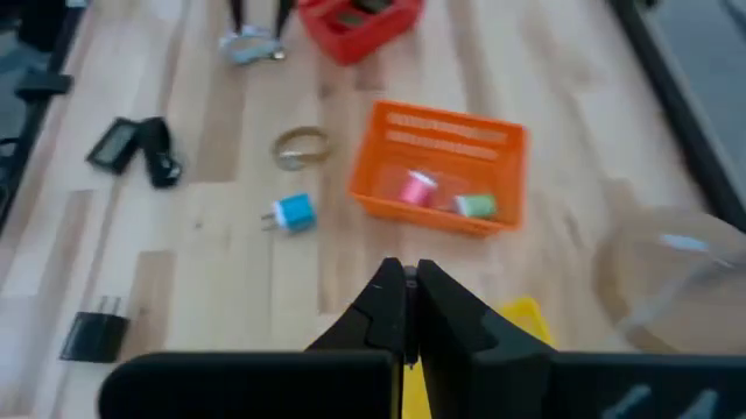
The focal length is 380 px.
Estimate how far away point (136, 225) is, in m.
0.382
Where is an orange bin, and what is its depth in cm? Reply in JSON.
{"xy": [464, 149], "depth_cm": 39.9}
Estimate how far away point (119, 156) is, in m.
0.404
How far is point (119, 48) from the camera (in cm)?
48.7
